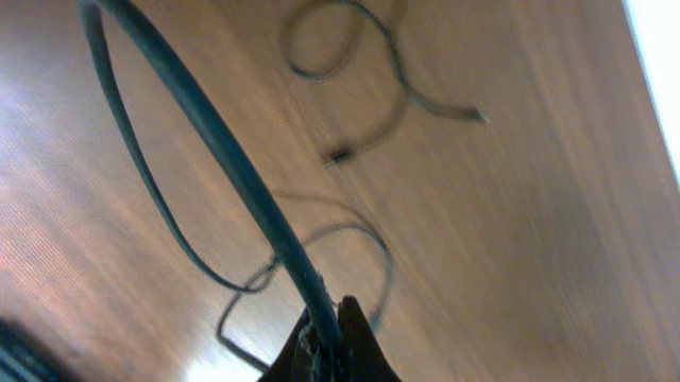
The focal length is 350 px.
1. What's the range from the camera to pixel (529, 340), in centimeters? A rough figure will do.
approx. 47 cm
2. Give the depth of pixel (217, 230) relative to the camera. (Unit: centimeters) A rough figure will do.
approx. 35 cm
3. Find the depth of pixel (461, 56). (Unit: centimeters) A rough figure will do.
approx. 38 cm
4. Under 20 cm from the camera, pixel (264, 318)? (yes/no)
no
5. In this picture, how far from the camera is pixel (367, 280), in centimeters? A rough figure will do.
approx. 40 cm
